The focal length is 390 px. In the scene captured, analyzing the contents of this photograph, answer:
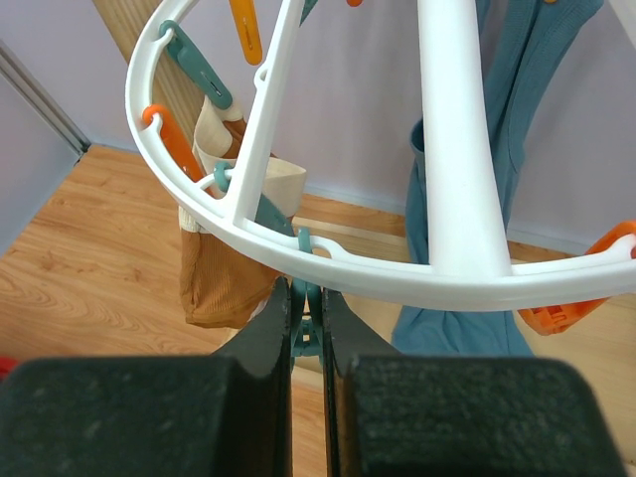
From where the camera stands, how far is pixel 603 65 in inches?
14.77

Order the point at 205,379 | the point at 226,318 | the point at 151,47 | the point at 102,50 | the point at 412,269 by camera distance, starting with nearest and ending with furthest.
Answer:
the point at 205,379
the point at 412,269
the point at 151,47
the point at 226,318
the point at 102,50

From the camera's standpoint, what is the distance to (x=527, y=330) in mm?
527

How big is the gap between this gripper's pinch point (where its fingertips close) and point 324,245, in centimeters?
3.5

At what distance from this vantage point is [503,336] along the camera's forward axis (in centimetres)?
50.7

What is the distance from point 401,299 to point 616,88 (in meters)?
0.435

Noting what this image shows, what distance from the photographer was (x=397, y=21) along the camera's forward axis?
1.323 feet

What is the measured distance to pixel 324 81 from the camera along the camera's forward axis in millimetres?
505

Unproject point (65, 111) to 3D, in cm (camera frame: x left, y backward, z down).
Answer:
(52.1, -79.7, -26.2)

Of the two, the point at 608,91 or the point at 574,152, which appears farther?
the point at 574,152

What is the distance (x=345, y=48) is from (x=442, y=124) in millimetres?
372

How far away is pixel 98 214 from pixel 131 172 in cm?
10.9

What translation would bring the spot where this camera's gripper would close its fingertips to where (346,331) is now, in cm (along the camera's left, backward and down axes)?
(-0.9, 5.5, 0.3)

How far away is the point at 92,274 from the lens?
0.673 m

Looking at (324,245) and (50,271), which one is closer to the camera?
(324,245)

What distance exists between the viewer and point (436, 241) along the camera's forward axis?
4.56 inches

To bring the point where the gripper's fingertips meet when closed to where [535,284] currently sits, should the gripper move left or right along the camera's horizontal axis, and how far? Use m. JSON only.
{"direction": "right", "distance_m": 0.060}

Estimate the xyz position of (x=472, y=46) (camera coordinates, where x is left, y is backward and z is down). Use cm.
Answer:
(-5.8, -14.0, -7.0)

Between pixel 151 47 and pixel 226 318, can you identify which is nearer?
pixel 151 47

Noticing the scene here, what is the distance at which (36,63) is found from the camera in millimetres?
689

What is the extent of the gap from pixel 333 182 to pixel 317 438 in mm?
405

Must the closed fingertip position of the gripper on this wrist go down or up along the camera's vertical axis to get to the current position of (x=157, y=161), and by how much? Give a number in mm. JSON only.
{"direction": "up", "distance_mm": 50}

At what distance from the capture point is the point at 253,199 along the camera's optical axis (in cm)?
13.5

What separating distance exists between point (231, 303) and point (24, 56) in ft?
2.318

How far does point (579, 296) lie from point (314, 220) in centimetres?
57.6

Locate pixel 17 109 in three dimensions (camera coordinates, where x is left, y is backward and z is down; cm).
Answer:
(57.5, -73.7, -24.6)

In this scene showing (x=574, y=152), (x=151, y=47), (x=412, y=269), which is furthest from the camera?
(x=574, y=152)
